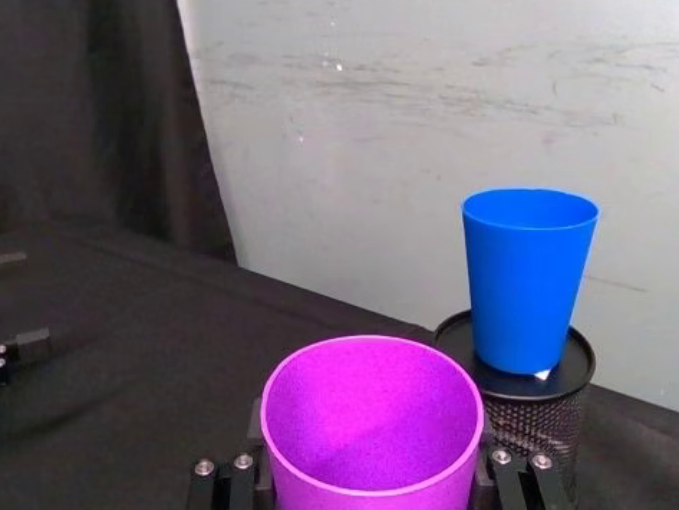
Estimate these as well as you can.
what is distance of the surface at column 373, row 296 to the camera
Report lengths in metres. 0.914 metres
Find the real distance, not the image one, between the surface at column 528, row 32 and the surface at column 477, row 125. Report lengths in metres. 0.122 metres
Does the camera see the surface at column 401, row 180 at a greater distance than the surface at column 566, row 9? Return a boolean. true
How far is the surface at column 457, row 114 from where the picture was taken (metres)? 0.699 metres
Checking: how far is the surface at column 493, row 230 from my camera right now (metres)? 0.255 metres
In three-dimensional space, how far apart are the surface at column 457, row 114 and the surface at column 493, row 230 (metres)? 0.480 metres
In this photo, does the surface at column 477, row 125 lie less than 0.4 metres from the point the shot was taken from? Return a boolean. false
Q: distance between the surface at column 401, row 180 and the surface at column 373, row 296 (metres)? 0.212 metres
